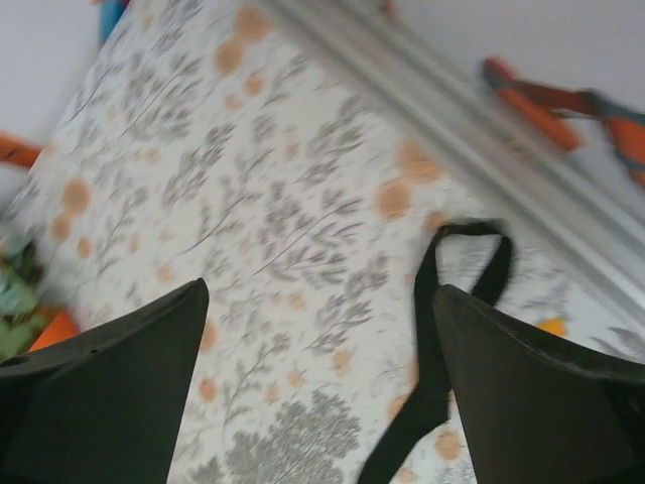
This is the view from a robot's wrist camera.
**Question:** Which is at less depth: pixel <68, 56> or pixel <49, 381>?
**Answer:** pixel <49, 381>

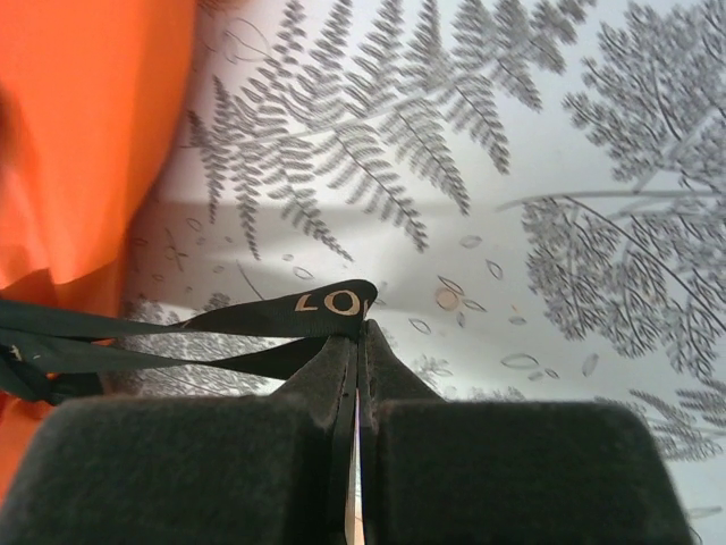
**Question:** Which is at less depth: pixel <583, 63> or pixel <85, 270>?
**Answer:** pixel <583, 63>

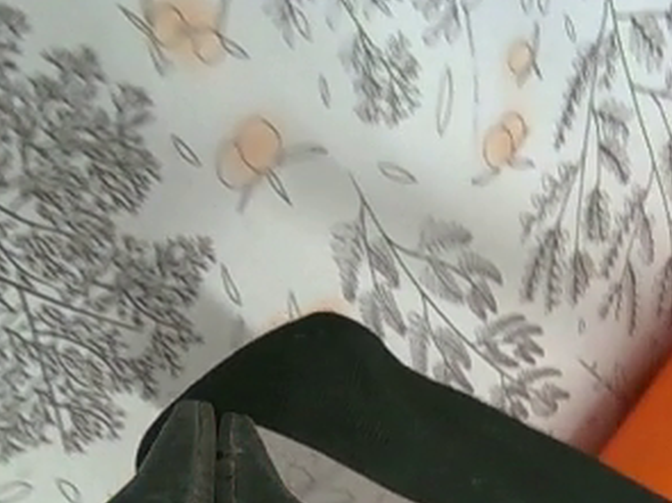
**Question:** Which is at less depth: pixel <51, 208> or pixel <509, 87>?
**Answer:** pixel <51, 208>

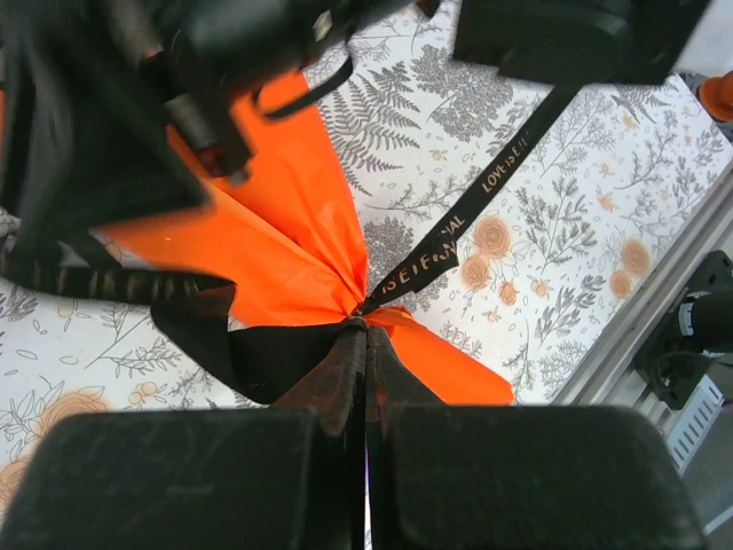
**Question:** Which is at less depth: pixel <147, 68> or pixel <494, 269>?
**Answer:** pixel <147, 68>

